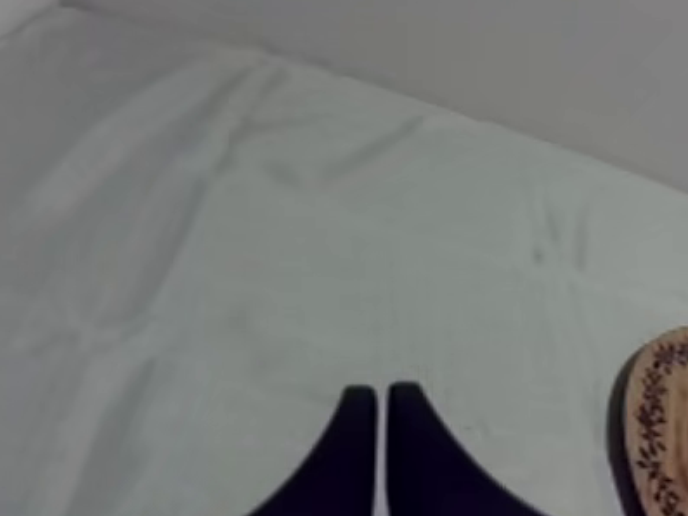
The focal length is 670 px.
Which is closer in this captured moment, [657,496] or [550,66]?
[657,496]

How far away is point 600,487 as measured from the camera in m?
0.333

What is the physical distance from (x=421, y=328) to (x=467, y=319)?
34 mm

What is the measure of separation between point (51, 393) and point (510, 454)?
24.2cm

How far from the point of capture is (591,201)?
1.934 ft

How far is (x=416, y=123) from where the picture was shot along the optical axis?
0.618 metres

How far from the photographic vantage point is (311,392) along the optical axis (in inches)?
13.75

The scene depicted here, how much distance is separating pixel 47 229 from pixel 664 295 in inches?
18.29

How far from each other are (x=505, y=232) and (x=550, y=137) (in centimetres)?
20.4

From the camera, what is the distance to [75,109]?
0.504 meters

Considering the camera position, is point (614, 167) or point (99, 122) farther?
point (614, 167)

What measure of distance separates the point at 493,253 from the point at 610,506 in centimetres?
21.8

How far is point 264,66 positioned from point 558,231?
318 millimetres

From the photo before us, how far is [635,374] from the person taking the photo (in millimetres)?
398

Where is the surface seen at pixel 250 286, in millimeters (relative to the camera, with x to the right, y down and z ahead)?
(-57, 17, 405)

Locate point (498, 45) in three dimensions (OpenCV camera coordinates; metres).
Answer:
(0.151, -0.209, 0.624)

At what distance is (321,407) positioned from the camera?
34.1 cm

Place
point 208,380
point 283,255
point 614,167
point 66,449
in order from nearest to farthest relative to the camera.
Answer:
1. point 66,449
2. point 208,380
3. point 283,255
4. point 614,167

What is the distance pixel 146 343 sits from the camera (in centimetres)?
35.1

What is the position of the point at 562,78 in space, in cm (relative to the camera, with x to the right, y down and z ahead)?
(21.8, -18.0, 63.1)

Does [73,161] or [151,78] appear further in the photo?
[151,78]

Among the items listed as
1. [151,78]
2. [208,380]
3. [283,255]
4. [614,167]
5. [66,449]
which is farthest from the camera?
[614,167]

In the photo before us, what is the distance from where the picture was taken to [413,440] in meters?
0.099
